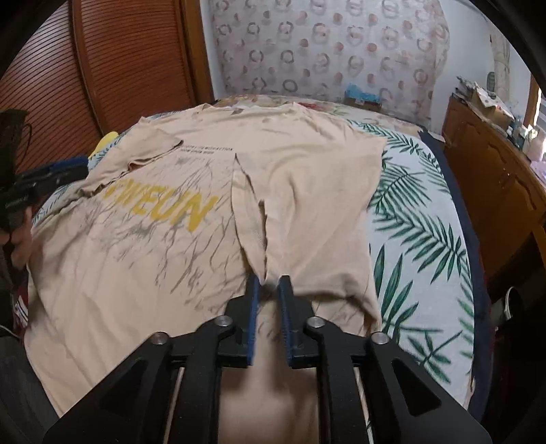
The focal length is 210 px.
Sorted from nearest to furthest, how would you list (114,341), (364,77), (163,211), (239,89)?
(114,341) → (163,211) → (364,77) → (239,89)

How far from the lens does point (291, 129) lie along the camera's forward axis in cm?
29.4

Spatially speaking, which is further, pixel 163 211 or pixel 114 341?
pixel 163 211

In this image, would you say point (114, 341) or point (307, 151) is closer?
point (114, 341)

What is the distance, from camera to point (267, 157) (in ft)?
0.80

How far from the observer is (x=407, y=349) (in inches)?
3.88

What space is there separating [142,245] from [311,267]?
147mm

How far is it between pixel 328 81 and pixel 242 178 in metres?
1.98

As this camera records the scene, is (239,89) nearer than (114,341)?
No

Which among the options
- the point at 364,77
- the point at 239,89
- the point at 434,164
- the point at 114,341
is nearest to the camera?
the point at 114,341

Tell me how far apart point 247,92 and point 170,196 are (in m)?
2.22

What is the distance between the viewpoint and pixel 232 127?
0.32 meters

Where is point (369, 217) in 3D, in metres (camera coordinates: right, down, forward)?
(0.093, -0.008, 0.176)

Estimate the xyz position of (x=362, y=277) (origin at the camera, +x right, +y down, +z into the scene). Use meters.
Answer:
(0.063, 0.033, 0.126)

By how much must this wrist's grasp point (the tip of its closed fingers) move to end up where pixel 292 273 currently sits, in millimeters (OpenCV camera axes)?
(16, -5, 9)

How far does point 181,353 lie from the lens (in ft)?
0.20

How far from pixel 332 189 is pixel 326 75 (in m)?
1.98

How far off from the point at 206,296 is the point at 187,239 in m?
0.06

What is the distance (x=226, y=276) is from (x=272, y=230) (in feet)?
0.17

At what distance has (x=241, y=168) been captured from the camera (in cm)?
23.2

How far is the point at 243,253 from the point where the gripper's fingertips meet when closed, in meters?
0.04

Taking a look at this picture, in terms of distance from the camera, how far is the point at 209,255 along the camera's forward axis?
6.19 inches

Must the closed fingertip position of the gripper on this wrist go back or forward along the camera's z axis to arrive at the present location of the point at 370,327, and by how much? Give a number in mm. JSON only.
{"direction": "back", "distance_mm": 20}

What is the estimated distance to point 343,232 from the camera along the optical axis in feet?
0.50

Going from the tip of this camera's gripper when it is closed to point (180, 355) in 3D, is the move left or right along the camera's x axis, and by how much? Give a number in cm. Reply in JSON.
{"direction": "left", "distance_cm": 3.2}

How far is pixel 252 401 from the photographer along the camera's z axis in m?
0.09

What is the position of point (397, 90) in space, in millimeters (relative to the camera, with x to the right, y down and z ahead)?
(1178, -1234, 1334)
